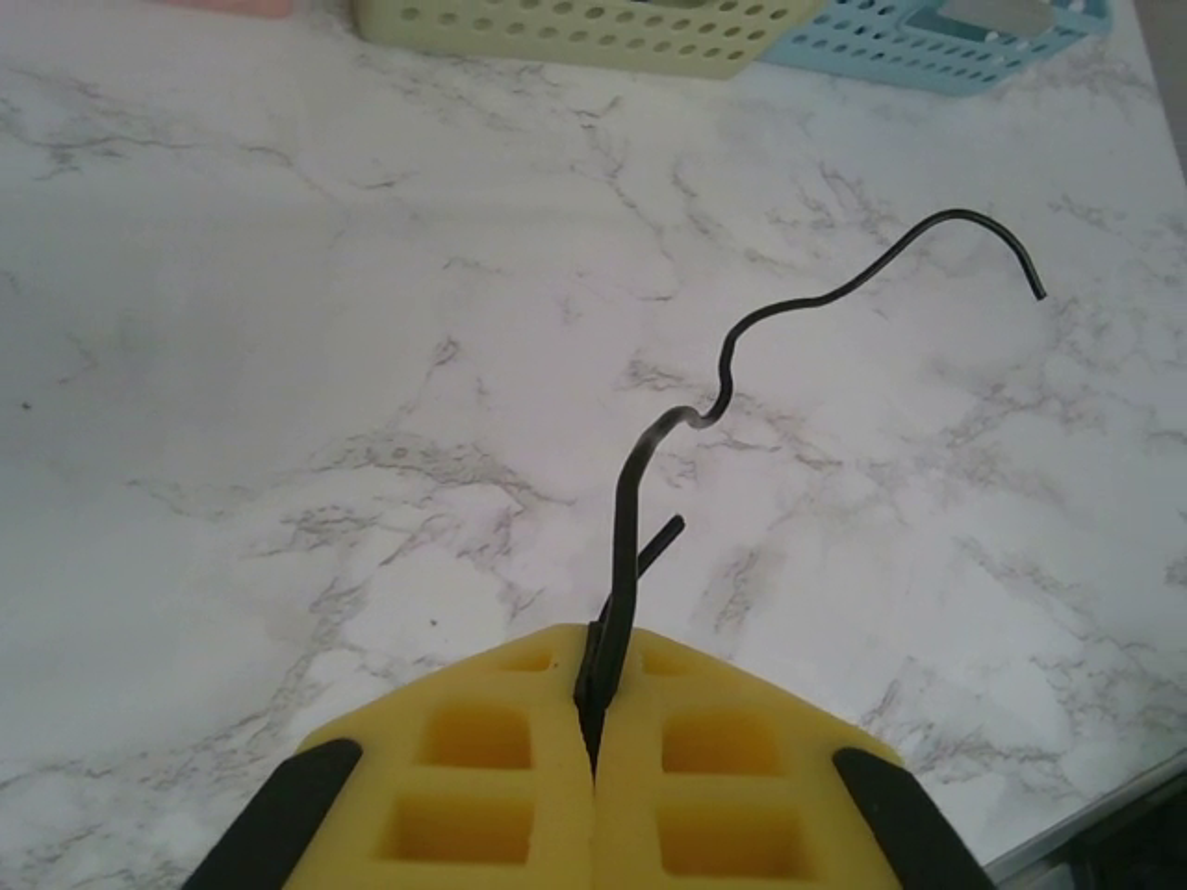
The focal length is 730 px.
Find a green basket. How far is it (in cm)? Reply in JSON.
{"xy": [714, 38], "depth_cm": 33.0}
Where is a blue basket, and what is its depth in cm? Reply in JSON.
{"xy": [887, 41], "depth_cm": 38.2}
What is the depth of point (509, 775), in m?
0.06
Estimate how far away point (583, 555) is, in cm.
29.2
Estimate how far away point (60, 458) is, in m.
0.22
